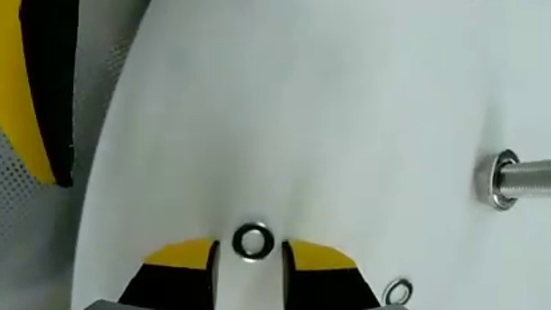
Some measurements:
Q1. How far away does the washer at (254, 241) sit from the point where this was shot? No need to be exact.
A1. Around 12 cm.

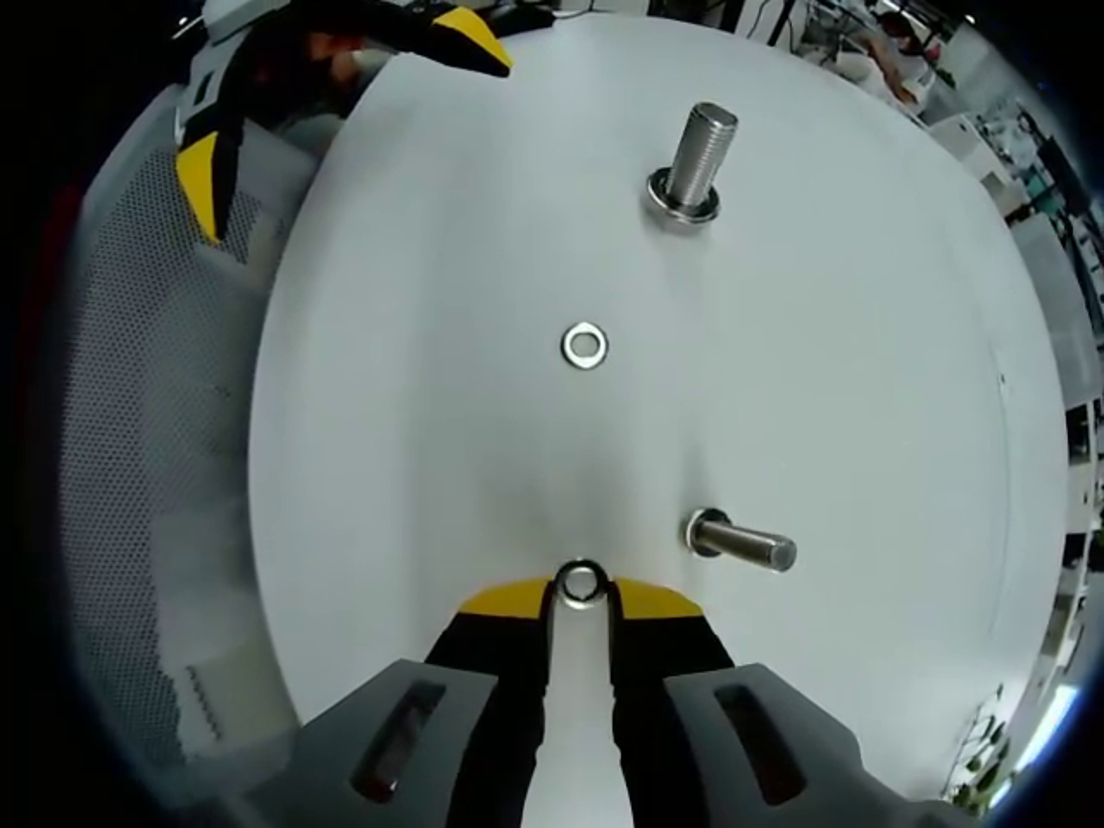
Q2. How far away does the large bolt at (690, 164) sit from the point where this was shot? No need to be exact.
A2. Around 12 cm.

